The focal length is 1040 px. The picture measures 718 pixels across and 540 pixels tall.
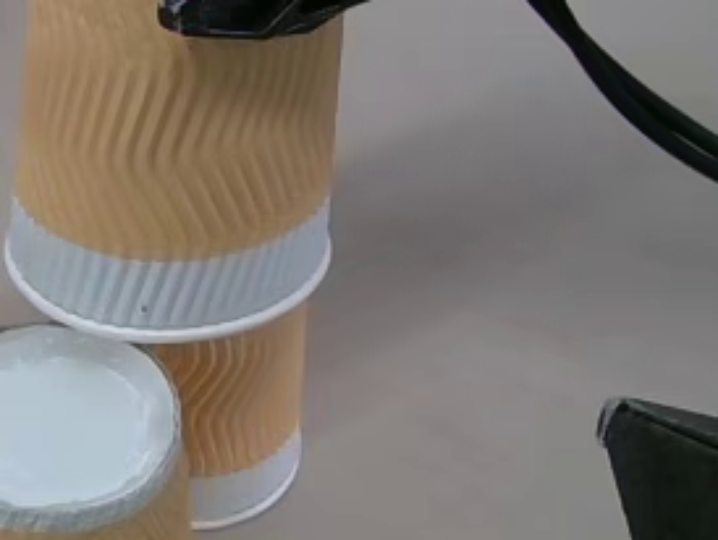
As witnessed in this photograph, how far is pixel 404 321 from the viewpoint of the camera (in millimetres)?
346

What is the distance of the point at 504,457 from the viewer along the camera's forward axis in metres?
0.308

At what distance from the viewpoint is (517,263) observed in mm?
380

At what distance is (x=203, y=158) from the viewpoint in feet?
0.614

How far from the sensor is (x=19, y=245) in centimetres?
20.8

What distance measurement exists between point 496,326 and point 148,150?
0.628 feet

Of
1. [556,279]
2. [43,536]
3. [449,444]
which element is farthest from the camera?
[556,279]

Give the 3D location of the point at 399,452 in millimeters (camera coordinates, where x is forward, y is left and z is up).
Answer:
(303, -11, -53)

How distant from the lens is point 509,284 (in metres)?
0.371

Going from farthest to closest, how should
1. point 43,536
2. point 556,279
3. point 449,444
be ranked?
1. point 556,279
2. point 449,444
3. point 43,536

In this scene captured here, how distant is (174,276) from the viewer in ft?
0.652

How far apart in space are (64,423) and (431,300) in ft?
0.628

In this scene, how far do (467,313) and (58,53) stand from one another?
20.2 centimetres

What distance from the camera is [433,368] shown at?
33.2cm

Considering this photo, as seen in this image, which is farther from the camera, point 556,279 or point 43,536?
point 556,279

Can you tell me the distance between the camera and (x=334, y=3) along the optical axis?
180mm

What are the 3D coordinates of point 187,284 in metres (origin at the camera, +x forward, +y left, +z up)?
(0.200, 0.034, -0.003)

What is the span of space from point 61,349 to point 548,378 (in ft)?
0.607

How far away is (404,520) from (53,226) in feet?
0.446

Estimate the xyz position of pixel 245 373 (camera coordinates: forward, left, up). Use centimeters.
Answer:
(24.6, 2.7, -2.5)

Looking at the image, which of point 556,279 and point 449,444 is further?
point 556,279

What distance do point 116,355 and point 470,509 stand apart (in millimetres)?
133
